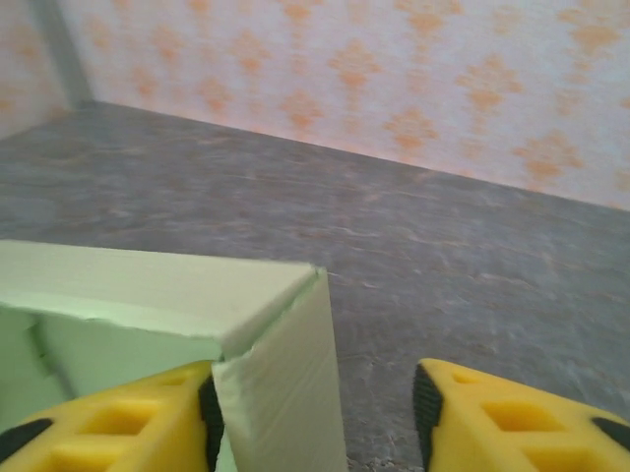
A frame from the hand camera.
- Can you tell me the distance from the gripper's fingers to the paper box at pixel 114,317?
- 4.8 cm from the fingertips.
